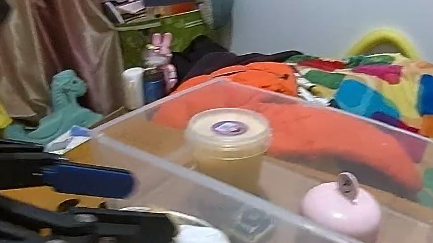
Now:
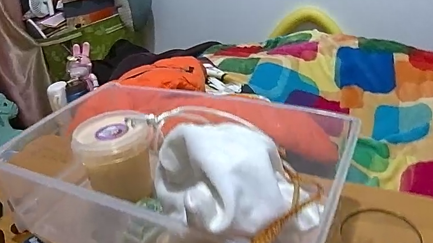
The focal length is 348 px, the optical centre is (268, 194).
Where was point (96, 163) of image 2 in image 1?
[212, 156]
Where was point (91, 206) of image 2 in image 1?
[223, 201]
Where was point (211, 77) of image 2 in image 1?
[300, 87]
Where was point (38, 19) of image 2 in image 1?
[116, 4]
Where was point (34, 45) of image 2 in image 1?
[110, 28]
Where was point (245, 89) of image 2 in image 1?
[332, 104]
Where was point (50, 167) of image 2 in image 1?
[157, 150]
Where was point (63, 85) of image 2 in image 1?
[140, 72]
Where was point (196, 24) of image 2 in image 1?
[276, 31]
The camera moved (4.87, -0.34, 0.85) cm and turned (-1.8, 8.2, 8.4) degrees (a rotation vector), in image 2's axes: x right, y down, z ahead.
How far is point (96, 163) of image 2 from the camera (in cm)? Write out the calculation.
Match in image 1: (212, 156)
Lens distortion: too large to triangulate
Estimated depth ≈ 23.5 cm
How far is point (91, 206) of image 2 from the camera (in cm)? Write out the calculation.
Match in image 1: (223, 201)
Lens distortion: too large to triangulate
Estimated depth ≈ 17.8 cm
